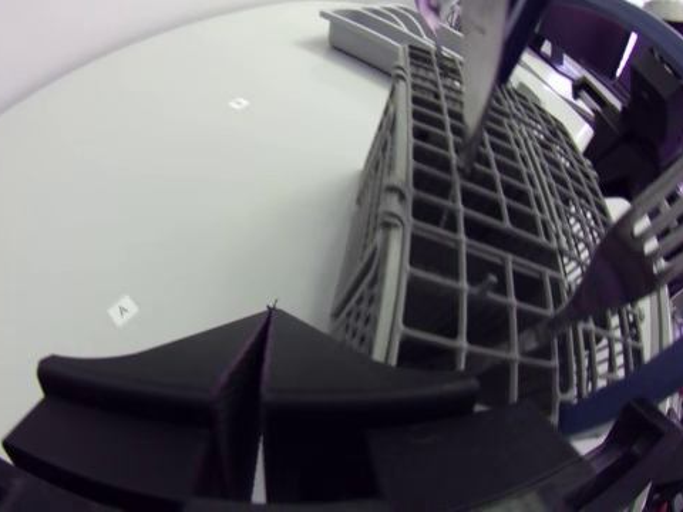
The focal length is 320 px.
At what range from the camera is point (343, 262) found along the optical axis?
22.1 cm

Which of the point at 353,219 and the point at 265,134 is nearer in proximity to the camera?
the point at 353,219

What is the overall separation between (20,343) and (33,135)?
238mm

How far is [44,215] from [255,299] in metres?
0.19

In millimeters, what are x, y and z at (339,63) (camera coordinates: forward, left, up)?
(392, -6, 266)

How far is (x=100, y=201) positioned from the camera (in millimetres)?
196

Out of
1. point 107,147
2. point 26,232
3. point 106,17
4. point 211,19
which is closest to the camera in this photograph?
point 26,232

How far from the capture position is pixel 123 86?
27.3 centimetres

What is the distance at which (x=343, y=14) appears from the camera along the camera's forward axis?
0.41m

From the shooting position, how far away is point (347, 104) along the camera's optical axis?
33.4cm

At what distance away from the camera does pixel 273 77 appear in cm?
33.5

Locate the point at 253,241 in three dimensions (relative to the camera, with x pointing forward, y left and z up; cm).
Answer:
(21.6, 6.0, 1.0)

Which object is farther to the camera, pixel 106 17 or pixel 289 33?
pixel 289 33

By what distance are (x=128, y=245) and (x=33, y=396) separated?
129 mm

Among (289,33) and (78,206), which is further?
(289,33)

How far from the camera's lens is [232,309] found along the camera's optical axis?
18.7cm

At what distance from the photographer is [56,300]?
150 millimetres

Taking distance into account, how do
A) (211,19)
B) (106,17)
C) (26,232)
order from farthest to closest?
(211,19)
(106,17)
(26,232)

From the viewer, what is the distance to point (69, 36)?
0.787 feet

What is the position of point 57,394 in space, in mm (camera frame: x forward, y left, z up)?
(32, 42, -23)

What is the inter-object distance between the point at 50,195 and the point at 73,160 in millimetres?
44

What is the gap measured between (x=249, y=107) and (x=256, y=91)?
0.109 feet

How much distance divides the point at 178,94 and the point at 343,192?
0.21 m
